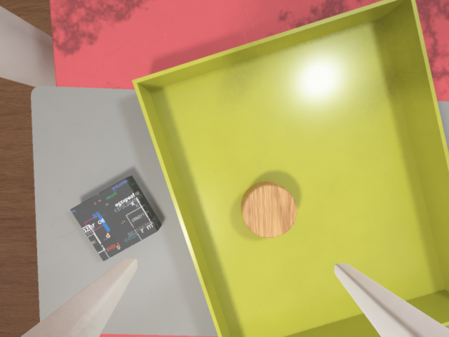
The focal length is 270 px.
**Question:** From what the wrist cam shows, up or down to be dead-on the tray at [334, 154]?
**Answer:** up

**Question:** Please state the horizontal and vertical adjustment that aligns the gripper's axis with point [203, 29]. Answer in inches. Use signs: + is right and down.
**Answer:** [-1.0, -6.8]

**Question:** How far does the cylinder sit to either side of the jaws, in inches? Use signs: + is right.
**Answer:** +1.6

**Question:** Tell me which way, left or right, the TCP should go for the tray.
**Answer:** right

**Question:** What horizontal-and-vertical displacement aligns the gripper with point [208, 156], in inches? Count right and down as positive.
**Answer:** [-0.8, -1.6]

**Question:** Which direction and how far sideways to align the fingertips with the box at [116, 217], in inches? Count right as positive.
**Answer:** -4.5

**Question:** How far are the tips of the gripper jaws from point [65, 235], in inches?
**Answer:** 9.9

